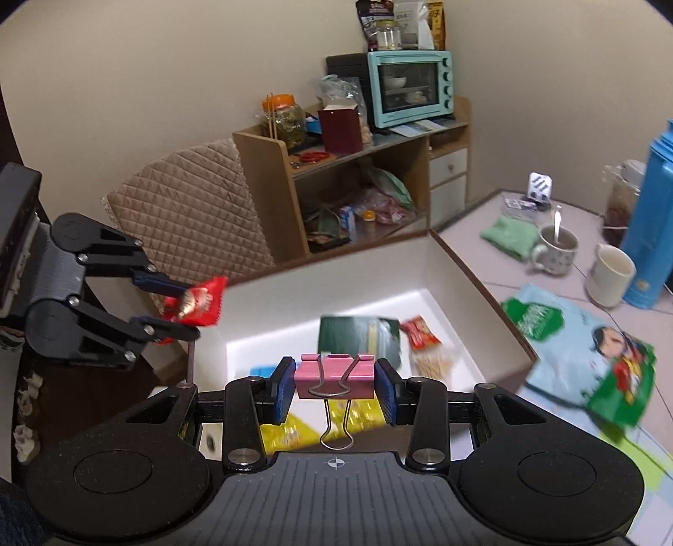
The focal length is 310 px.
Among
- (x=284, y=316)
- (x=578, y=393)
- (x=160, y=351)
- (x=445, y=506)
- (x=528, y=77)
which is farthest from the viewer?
(x=160, y=351)

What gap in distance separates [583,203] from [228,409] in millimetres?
1352

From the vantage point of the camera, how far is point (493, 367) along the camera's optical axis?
1.113 feet

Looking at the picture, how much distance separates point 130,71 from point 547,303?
1.281 meters

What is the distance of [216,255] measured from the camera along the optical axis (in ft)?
3.139

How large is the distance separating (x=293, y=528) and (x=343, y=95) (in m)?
1.111

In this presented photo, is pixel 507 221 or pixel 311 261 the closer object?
pixel 311 261

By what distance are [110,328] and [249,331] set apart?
294mm

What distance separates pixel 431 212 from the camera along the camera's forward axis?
1.293 metres

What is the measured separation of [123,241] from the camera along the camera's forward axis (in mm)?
222

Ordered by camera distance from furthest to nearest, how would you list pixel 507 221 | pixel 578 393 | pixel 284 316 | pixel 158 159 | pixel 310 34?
pixel 310 34 > pixel 158 159 > pixel 507 221 > pixel 284 316 > pixel 578 393

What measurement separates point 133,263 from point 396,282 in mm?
369

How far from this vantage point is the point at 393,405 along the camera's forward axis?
10.5 centimetres

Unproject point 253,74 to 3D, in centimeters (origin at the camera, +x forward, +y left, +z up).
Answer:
(92.7, 29.9, 80.0)

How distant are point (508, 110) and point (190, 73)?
3.955ft

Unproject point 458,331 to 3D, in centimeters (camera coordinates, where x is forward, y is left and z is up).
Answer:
(42.0, -17.5, -5.7)

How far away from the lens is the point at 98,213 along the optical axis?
846mm

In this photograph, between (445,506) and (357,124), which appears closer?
(445,506)

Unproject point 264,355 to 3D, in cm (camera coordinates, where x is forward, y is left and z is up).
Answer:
(45.1, 10.5, -9.5)

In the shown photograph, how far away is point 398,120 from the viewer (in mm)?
1033

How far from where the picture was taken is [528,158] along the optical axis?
102.3cm

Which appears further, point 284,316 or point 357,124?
point 357,124

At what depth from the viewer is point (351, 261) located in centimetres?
43.3
